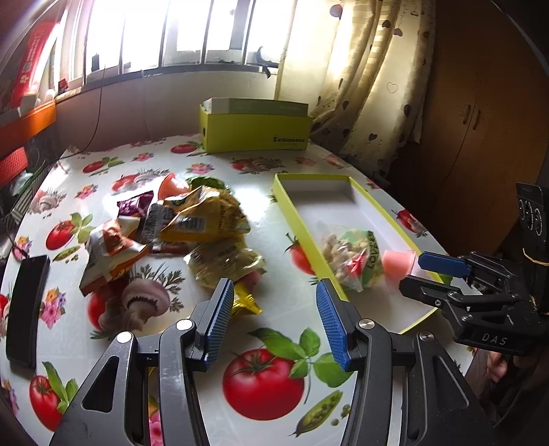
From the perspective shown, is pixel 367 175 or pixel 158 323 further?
pixel 367 175

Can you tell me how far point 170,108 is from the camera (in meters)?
0.54

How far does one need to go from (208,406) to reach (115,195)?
34.8cm

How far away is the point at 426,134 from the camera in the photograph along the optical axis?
0.74m

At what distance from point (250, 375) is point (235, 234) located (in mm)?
147

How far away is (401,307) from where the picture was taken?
210mm

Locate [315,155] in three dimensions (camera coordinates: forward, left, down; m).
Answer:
(0.535, -0.114, -0.203)

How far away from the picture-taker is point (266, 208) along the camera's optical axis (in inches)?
12.51

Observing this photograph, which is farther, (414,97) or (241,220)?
(414,97)

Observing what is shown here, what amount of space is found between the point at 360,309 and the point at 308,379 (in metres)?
0.10

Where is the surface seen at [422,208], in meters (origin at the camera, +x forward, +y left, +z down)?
(0.851, -0.739, -0.110)

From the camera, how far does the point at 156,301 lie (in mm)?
180

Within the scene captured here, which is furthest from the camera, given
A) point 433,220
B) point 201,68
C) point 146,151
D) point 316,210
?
point 433,220

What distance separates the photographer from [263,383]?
0.14m

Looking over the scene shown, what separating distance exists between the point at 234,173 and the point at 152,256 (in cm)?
22.9

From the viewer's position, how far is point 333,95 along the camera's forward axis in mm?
664

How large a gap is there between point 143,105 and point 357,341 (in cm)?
76.1

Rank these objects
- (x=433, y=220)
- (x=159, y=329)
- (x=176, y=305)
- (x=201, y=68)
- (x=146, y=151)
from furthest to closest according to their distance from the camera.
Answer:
(x=433, y=220) → (x=201, y=68) → (x=146, y=151) → (x=176, y=305) → (x=159, y=329)

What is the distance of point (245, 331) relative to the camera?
0.581ft

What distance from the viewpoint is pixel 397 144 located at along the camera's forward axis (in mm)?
830

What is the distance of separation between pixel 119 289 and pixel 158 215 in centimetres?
10.4

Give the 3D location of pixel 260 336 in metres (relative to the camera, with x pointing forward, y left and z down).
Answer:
(0.176, 0.011, 0.096)

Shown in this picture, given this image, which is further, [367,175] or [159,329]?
[367,175]
